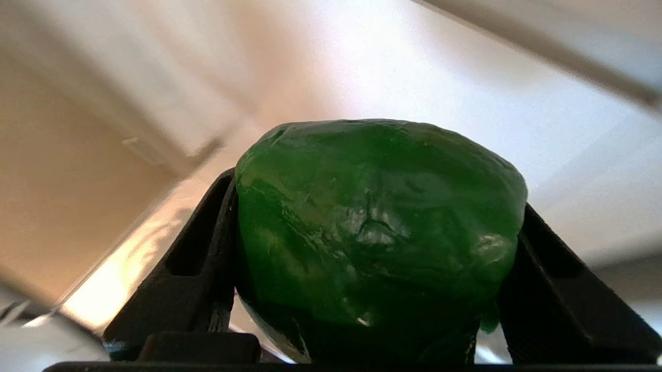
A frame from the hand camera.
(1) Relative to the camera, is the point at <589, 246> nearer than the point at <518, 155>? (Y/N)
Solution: N
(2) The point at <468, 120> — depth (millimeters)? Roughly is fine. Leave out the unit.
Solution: 358
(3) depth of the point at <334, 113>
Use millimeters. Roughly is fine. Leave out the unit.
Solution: 454
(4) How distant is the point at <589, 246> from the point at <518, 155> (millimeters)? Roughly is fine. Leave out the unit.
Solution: 189
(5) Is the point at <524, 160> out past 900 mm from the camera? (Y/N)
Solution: N
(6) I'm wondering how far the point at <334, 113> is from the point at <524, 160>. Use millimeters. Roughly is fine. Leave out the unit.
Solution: 240
